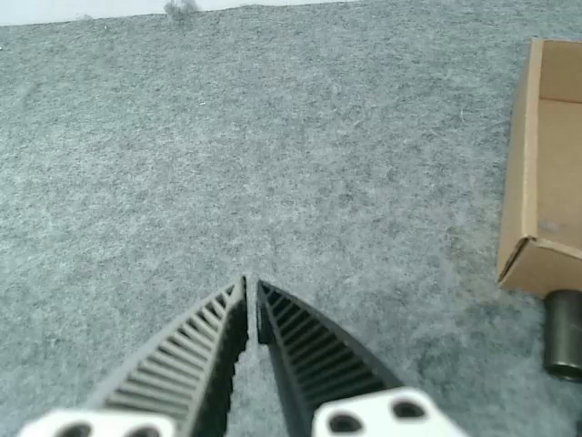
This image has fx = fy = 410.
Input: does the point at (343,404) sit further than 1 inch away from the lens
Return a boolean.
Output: True
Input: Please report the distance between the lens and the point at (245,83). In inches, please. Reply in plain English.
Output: I'd estimate 13.0 inches.
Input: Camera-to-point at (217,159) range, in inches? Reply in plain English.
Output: Depth: 11.0 inches.
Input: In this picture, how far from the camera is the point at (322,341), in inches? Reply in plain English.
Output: The depth is 4.0 inches.
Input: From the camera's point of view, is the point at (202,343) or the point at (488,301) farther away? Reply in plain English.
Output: The point at (488,301) is deeper.
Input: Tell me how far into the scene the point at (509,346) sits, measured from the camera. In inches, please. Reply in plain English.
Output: It's 7.1 inches away.
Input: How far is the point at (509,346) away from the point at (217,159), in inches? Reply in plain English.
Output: Estimated: 7.9 inches.
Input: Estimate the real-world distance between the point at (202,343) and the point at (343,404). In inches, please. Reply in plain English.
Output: Estimated: 1.5 inches.
